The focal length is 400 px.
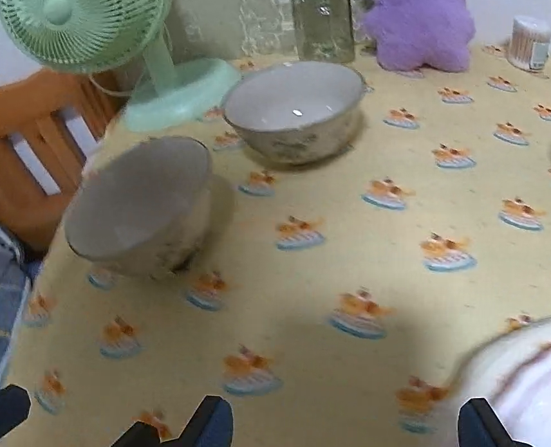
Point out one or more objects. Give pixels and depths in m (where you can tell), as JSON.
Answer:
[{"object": "glass jar", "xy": [322, 13]}, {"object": "small cotton-swab tub", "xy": [531, 42], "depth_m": 0.414}, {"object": "green fan", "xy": [90, 9], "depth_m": 0.325}]

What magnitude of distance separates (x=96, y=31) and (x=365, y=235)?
0.339 metres

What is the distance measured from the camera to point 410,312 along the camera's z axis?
249 mm

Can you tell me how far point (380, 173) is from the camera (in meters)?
0.346

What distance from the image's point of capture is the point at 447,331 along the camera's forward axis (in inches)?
9.18

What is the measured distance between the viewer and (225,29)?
562 mm

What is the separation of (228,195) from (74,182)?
562 mm

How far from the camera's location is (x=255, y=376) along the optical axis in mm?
244

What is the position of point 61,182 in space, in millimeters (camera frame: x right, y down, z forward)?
(-466, -107, 773)

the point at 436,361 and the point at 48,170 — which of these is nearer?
the point at 436,361

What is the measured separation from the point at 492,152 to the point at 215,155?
279 mm

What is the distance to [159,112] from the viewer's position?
490mm

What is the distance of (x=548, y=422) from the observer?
0.150 meters

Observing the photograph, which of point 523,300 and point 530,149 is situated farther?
point 530,149

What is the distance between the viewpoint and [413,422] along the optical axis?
0.200m

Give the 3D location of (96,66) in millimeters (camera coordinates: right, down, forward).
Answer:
(-215, -192, 412)

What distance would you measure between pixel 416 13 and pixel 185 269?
386mm

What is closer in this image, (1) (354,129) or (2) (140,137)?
(1) (354,129)
